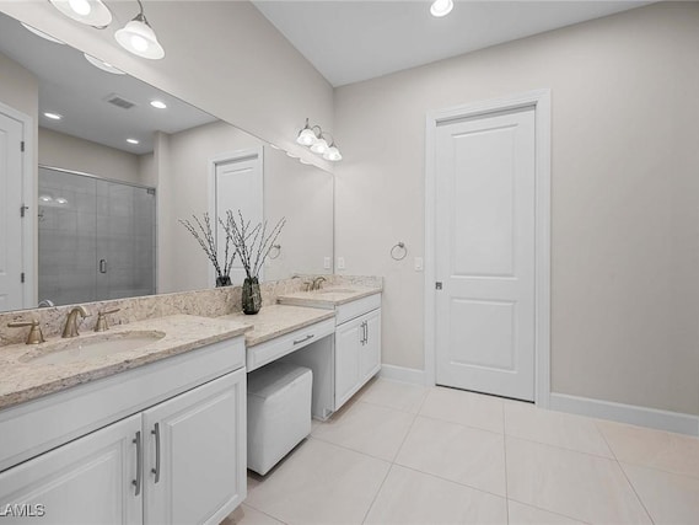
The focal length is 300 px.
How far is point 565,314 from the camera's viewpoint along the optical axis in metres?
2.25

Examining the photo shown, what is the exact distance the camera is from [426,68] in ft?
8.78

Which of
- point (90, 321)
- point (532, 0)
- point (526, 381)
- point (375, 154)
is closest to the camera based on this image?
point (90, 321)

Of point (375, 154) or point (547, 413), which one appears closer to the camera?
point (547, 413)

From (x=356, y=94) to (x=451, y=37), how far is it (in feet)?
3.16

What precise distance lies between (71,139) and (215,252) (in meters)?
0.82

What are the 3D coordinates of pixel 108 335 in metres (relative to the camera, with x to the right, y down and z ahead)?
(-1.00, 0.30, 1.27)

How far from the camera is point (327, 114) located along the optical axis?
301cm

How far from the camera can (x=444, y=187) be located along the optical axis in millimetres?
2641

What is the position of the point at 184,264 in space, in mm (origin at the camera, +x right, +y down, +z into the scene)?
(-934, 13, 1734)

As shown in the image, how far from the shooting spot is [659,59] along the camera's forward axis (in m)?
2.00

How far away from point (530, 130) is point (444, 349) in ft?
6.30

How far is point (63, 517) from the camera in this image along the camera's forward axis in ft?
2.68

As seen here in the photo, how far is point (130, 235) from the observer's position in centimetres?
153

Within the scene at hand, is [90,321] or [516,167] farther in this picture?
[516,167]

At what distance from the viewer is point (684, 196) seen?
1.95 metres

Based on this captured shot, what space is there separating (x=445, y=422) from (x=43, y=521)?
205cm

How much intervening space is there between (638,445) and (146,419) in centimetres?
267

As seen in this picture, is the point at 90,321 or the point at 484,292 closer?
the point at 90,321

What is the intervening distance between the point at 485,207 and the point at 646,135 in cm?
108

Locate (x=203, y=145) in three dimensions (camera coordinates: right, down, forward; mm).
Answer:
(-873, -699, 1824)

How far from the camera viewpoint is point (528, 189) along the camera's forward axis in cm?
236

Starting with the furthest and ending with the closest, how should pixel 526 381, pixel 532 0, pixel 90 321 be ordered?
1. pixel 526 381
2. pixel 532 0
3. pixel 90 321
